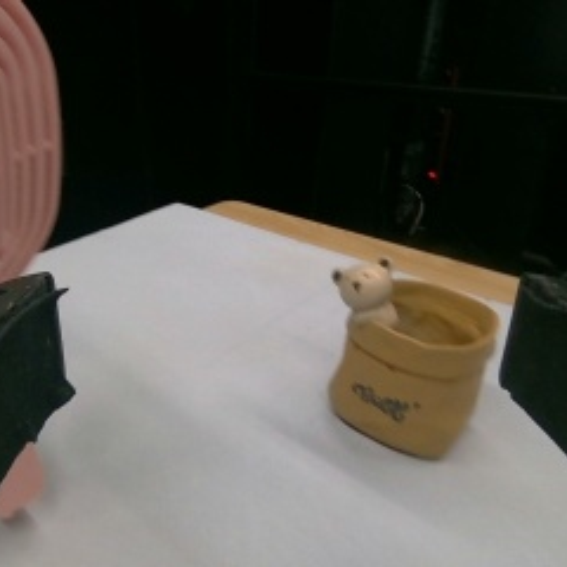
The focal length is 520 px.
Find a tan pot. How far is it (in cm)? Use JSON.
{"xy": [414, 379], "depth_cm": 26.3}
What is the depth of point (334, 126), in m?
1.443
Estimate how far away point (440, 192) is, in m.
1.997
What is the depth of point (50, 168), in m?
0.194
